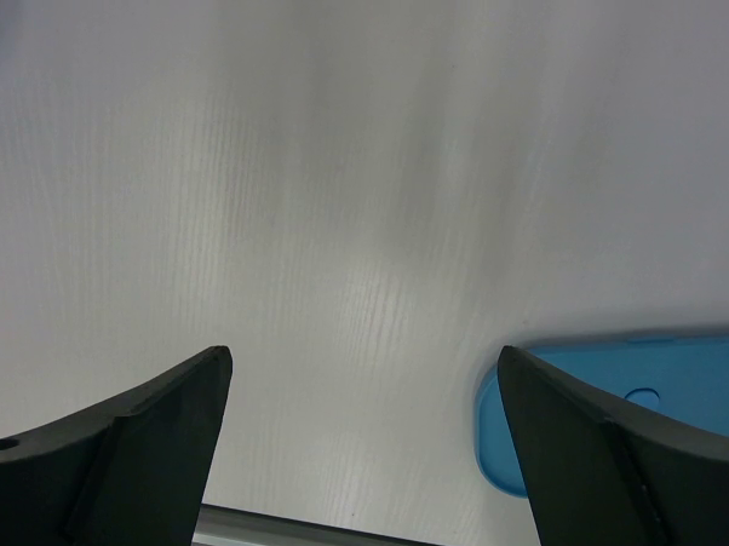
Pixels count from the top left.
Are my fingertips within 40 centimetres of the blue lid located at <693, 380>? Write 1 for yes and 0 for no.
1
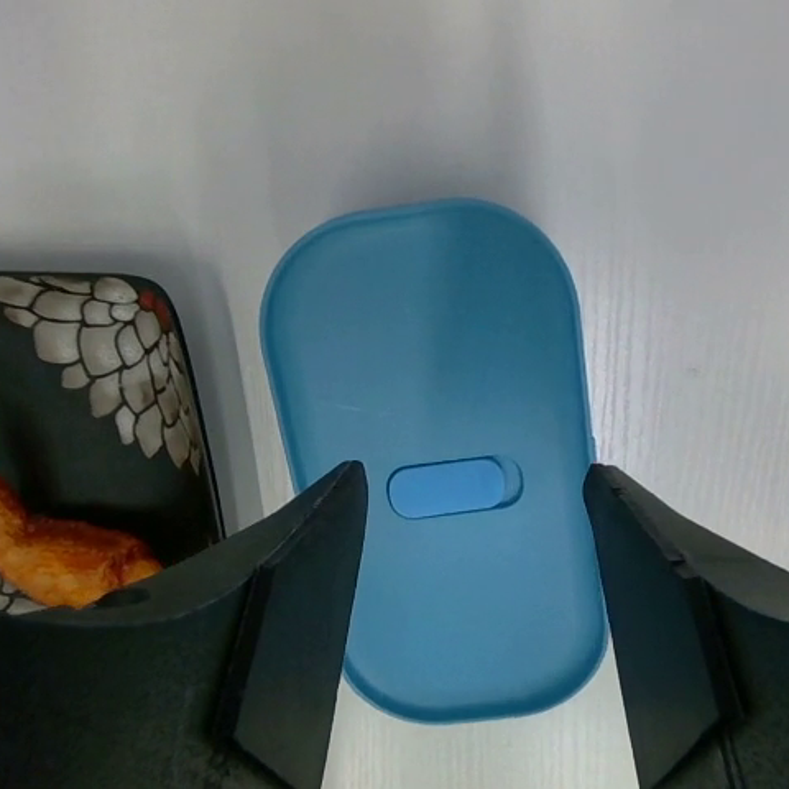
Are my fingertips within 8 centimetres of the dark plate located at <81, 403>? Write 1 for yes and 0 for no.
0
